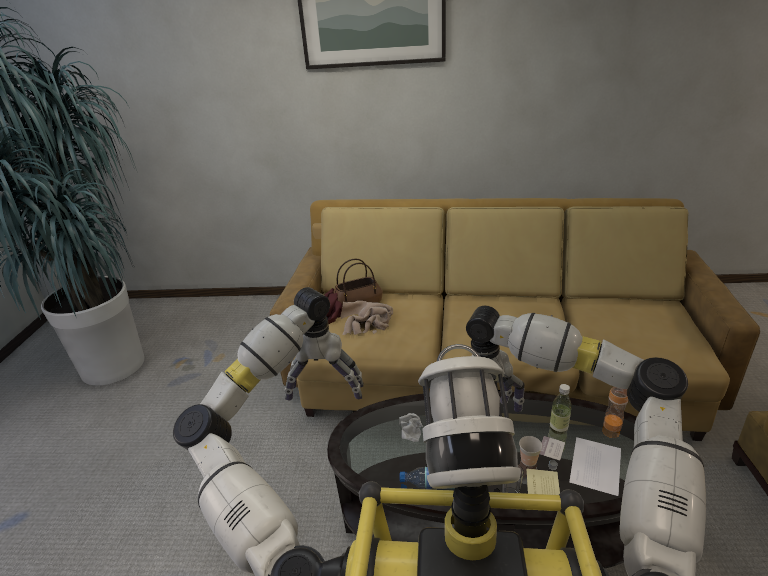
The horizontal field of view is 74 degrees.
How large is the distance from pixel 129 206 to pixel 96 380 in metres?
1.262

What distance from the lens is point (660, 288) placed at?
2663 millimetres

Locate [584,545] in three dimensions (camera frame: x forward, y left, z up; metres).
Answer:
(0.973, -0.381, -0.489)

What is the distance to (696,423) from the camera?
2354 mm

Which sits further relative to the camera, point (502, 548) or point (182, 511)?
point (182, 511)

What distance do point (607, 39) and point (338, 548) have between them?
3018mm

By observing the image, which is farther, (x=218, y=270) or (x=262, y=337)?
(x=218, y=270)

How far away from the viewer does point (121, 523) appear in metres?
2.248

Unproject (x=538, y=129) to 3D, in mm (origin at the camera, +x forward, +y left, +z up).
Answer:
(3217, -970, 995)

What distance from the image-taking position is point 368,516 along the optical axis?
106.0cm

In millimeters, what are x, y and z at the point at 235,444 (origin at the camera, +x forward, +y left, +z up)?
(2611, 757, -797)

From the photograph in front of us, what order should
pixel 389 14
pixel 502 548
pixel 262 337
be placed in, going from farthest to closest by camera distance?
pixel 389 14, pixel 262 337, pixel 502 548

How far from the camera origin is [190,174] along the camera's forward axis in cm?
347.6

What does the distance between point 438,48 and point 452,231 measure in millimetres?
1110

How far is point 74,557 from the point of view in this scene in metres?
2.120

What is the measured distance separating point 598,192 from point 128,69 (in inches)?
121.69

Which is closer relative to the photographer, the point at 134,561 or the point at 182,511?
the point at 134,561

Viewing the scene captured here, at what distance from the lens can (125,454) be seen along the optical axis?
8.516 ft

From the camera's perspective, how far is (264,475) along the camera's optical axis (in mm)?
2429

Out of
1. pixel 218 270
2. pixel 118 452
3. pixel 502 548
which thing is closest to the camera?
pixel 502 548

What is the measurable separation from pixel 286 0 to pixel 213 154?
3.479ft

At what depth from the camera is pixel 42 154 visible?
8.464 feet

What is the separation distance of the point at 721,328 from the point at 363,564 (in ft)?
6.854
